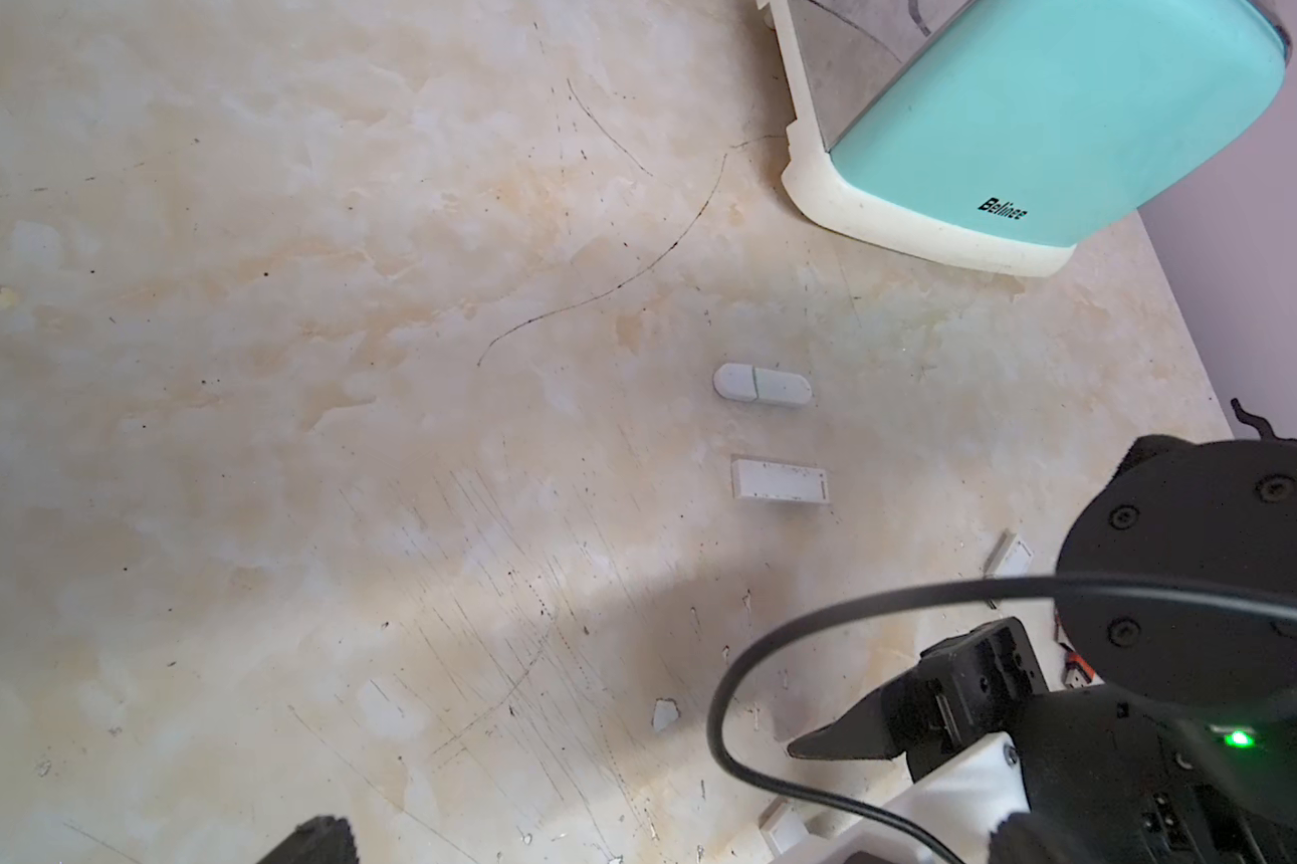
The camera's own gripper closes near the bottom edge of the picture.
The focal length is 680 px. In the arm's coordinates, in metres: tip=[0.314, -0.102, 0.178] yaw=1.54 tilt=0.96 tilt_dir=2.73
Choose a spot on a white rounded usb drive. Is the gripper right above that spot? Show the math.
White rounded usb drive: pixel (761, 386)
Going straight down, the gripper lands at: (441, 809)
Gap right in the image ≈ 0.136 m
Gap up in the image ≈ 0.184 m
Image right, in the arm's axes = (cos(yaw), sin(yaw)) = (cos(1.54), sin(1.54)) = (0.031, 1.000)
Image up, in the arm's axes = (-sin(yaw), cos(yaw)) = (-1.000, 0.031)
Move = gap right × image right + gap up × image up = 0.136 × (0.031, 1.000) + 0.184 × (-1.000, 0.031) = (-0.180, 0.142) m
Target = tip + move = (0.314, -0.102) + (-0.180, 0.142) = (0.134, 0.040) m
Distance to move = √((-0.180)² + 0.142²) = 0.229 m
Lined up (within 0.02 m)? 0.229 ≥ 0.02, so no
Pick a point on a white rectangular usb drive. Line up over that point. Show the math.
White rectangular usb drive: pixel (779, 481)
Going straight down, the gripper lands at: (441, 809)
Gap right in the image ≈ 0.147 m
Gap up in the image ≈ 0.138 m
Image right, in the arm's axes = (cos(yaw), sin(yaw)) = (cos(1.54), sin(1.54)) = (0.031, 1.000)
Image up, in the arm's axes = (-sin(yaw), cos(yaw)) = (-1.000, 0.031)
Move = gap right × image right + gap up × image up = 0.147 × (0.031, 1.000) + 0.138 × (-1.000, 0.031) = (-0.133, 0.151) m
Target = tip + move = (0.314, -0.102) + (-0.133, 0.151) = (0.181, 0.049) m
Distance to move = √((-0.133)² + 0.151²) = 0.201 m
Lined up to begin with (within 0.02 m)? 0.201 ≥ 0.02, so no
